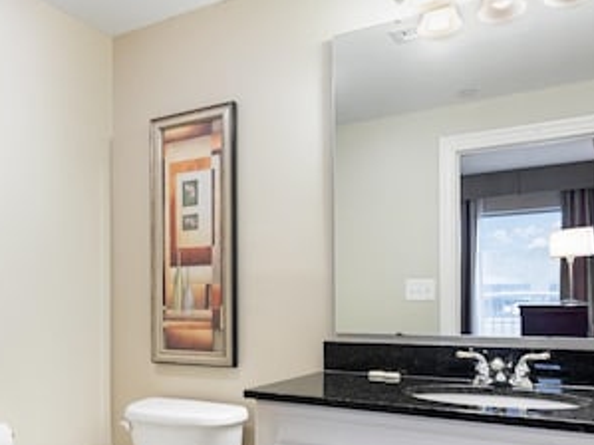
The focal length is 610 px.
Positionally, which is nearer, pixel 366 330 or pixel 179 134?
pixel 366 330

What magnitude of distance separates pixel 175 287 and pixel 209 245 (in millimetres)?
227

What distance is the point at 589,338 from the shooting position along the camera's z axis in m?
1.83

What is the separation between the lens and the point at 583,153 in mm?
1889

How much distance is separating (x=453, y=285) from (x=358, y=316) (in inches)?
12.3

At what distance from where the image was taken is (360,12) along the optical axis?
2195 mm

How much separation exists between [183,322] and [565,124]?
1.41m

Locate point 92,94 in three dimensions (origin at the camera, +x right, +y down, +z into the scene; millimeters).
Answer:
(-859, -533, 2529)

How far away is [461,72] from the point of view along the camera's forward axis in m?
2.07

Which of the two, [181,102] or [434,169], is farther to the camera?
[181,102]

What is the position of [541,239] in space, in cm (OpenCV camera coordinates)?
(68, 6, 190)

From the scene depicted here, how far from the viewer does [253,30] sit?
235cm

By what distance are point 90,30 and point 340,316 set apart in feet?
5.14

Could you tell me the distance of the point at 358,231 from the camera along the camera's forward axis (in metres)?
2.11

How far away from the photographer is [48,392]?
85.0 inches

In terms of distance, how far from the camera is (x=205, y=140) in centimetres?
237

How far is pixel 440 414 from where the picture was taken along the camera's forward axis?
1378 millimetres

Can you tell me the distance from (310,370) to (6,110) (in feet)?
4.67

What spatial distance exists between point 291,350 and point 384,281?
0.41m

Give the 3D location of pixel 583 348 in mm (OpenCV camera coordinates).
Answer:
(779, 360, 1827)

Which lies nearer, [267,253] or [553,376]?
[553,376]
